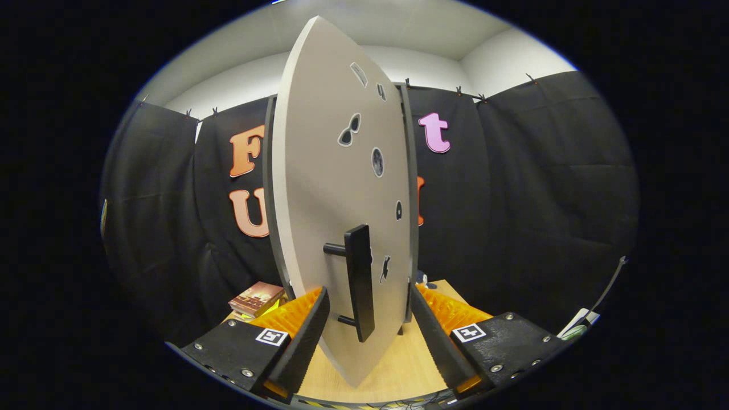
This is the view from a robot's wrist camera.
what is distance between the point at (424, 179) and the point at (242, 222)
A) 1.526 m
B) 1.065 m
B)

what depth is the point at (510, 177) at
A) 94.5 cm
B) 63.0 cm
A)

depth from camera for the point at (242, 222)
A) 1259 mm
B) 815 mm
B)

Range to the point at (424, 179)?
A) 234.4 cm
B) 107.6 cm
B)

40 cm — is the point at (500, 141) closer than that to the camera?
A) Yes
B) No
B)

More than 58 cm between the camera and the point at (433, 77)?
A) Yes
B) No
A)

